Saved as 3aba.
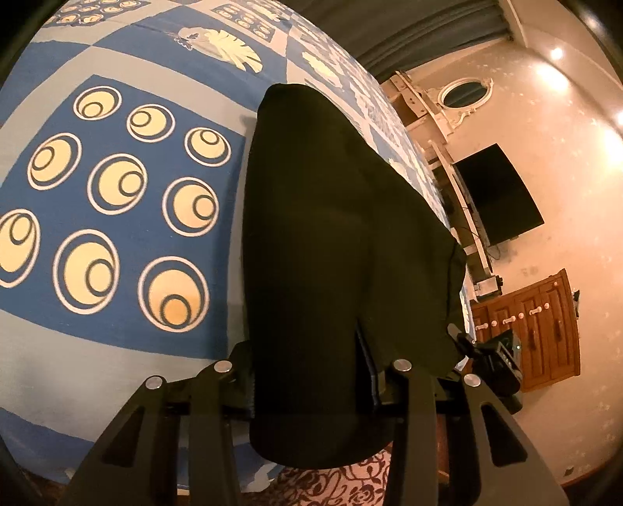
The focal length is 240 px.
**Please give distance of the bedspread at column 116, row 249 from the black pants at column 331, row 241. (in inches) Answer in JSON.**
{"estimate_in": 4.1}

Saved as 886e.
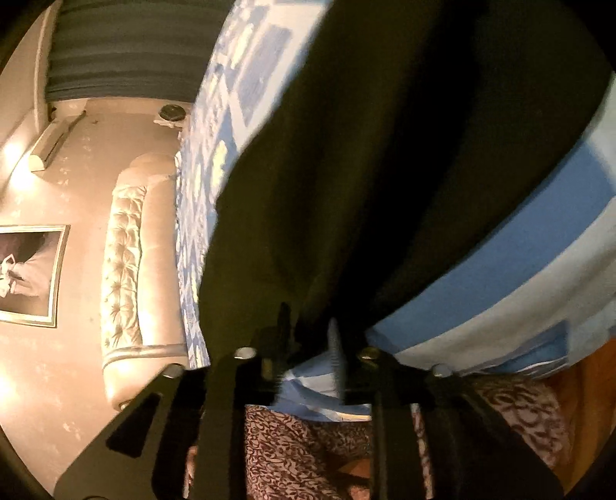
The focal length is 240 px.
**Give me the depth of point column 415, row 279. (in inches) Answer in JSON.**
{"estimate_in": 3.7}

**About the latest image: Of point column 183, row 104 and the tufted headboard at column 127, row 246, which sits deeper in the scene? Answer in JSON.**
{"estimate": "point column 183, row 104"}

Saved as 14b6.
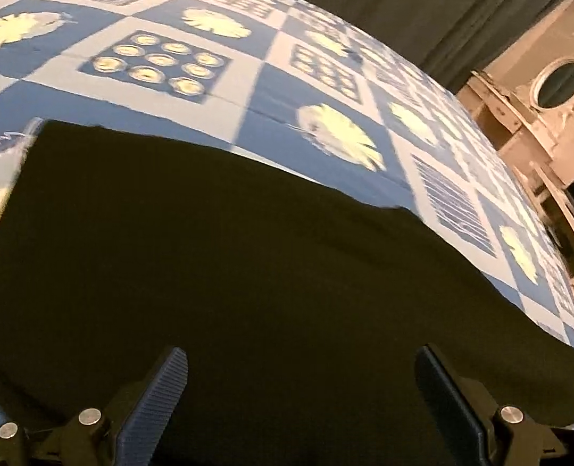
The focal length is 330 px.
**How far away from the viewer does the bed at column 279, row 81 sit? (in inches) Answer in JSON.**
{"estimate_in": 16.2}

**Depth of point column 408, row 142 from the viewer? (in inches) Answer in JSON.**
{"estimate_in": 20.2}

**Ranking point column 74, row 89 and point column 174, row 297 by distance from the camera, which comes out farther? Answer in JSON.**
{"estimate": "point column 74, row 89"}

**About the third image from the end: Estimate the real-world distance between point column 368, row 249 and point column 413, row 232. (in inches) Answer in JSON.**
{"estimate_in": 3.3}

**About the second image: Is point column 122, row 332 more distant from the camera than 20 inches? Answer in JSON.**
{"estimate": true}

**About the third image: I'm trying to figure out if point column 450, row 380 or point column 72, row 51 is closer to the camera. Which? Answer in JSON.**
{"estimate": "point column 450, row 380"}

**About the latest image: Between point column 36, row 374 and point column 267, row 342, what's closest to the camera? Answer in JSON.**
{"estimate": "point column 36, row 374"}

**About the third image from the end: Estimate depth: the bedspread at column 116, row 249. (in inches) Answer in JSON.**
{"estimate_in": 3.1}

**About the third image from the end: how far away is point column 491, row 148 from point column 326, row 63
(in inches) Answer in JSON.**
{"estimate_in": 74.4}

